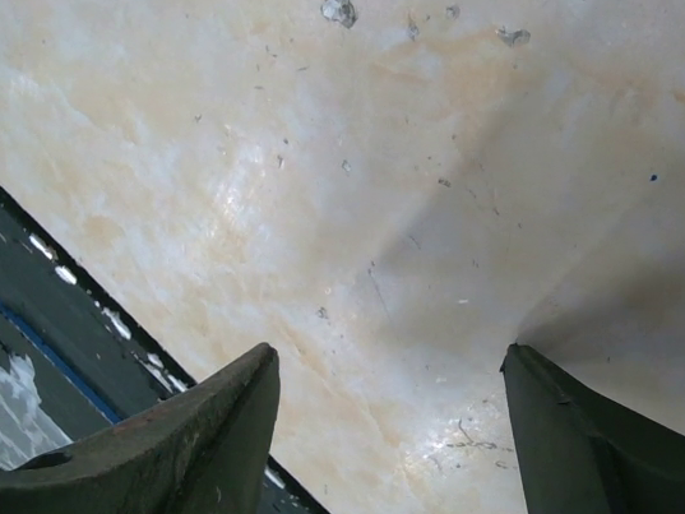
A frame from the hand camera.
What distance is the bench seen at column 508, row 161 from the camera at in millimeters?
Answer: about 126 millimeters
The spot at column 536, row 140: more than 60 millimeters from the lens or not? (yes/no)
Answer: yes
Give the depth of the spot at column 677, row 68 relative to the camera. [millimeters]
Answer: about 100 millimeters
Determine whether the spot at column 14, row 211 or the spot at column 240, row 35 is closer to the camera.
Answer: the spot at column 240, row 35
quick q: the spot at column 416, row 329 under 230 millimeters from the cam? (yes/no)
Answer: yes
